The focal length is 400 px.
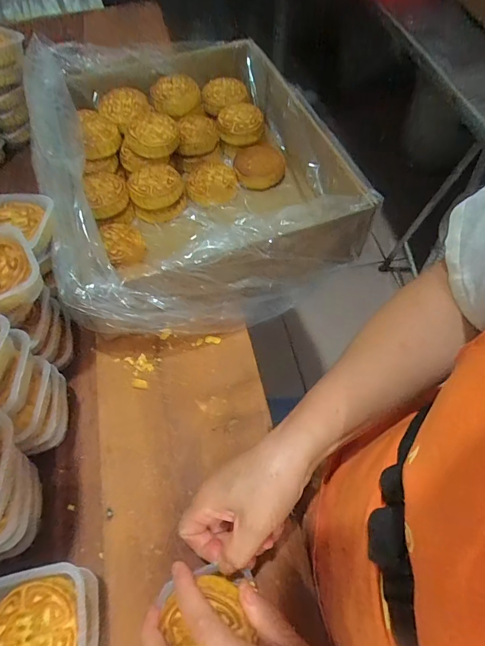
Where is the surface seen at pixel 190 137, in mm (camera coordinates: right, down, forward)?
(-73, -261, 557)

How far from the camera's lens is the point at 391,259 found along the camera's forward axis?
1205mm

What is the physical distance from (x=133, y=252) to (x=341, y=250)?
0.252 meters

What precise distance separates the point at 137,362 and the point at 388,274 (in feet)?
3.315

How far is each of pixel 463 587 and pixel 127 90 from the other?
64.8 centimetres

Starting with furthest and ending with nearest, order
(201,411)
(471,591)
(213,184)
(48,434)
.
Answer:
(213,184)
(201,411)
(48,434)
(471,591)

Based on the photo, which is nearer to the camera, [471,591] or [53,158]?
[471,591]

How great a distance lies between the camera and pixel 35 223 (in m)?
0.396

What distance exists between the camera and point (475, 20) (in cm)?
69.7

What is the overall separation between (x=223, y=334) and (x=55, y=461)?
0.713 ft

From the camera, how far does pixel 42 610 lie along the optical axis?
0.282 metres

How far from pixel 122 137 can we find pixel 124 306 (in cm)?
30.3

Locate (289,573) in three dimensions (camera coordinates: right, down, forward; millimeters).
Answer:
(40, 214, 338)

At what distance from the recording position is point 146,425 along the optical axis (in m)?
0.415

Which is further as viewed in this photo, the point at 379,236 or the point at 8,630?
the point at 379,236

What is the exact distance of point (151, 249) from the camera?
516mm

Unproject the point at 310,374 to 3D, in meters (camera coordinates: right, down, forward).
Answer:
(0.197, 0.149, 1.153)

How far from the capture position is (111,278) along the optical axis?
37.2cm

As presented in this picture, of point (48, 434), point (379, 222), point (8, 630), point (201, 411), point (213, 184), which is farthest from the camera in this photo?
point (379, 222)

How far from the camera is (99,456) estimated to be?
0.399 meters

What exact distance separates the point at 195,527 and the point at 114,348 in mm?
221

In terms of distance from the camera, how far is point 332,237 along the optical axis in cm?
43.2

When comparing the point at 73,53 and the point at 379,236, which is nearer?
the point at 73,53
